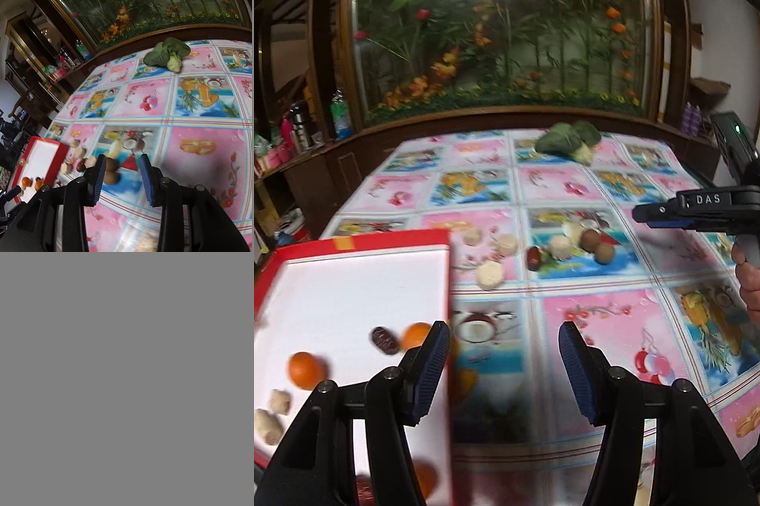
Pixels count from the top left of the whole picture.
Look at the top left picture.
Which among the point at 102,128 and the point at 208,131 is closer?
the point at 208,131

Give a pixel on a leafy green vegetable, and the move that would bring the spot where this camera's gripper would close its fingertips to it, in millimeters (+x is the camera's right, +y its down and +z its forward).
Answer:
(168, 52), offset (111, -223, 117)

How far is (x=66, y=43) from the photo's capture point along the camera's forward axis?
3.748ft

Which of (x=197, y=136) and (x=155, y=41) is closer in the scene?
(x=197, y=136)

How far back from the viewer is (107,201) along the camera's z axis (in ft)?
0.498

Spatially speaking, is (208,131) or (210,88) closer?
(208,131)

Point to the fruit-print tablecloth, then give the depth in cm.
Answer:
(191, 165), 13.2 cm

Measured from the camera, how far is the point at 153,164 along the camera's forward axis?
0.160 m

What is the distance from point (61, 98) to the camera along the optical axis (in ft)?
6.556

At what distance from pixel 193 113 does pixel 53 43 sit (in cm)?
248.4

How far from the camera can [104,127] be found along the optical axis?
261 millimetres

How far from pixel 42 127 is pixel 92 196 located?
150.59 inches

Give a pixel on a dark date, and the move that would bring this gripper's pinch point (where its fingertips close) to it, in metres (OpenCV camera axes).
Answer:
(81, 167), offset (-0.081, 0.038, 0.076)

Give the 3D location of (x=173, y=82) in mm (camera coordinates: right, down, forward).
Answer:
(111, -102, 249)

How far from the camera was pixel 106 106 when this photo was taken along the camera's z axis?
1.023 feet

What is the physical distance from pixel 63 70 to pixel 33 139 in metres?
1.587

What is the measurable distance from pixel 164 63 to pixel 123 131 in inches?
8.12

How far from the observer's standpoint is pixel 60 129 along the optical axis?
368 millimetres

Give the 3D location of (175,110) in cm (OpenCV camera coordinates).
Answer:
(8.7, -2.7, 19.8)

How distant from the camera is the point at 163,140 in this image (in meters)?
0.175
